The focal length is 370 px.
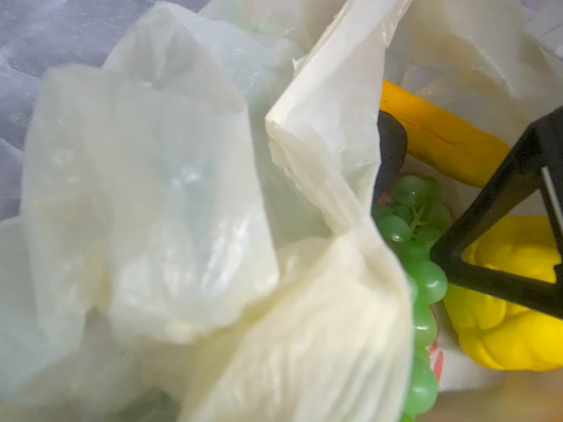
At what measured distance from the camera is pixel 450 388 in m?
0.201

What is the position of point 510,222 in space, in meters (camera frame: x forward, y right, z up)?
(0.186, 0.105, -0.004)

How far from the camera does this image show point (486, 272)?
16.1 centimetres

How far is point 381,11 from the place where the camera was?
0.472 ft

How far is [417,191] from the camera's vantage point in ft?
0.744

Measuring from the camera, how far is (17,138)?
188mm

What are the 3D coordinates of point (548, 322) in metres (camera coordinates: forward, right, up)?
(0.169, 0.108, -0.042)

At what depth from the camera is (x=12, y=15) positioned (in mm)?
223

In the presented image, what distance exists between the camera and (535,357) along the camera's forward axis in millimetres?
174

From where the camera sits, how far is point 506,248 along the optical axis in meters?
0.182

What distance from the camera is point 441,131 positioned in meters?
0.227
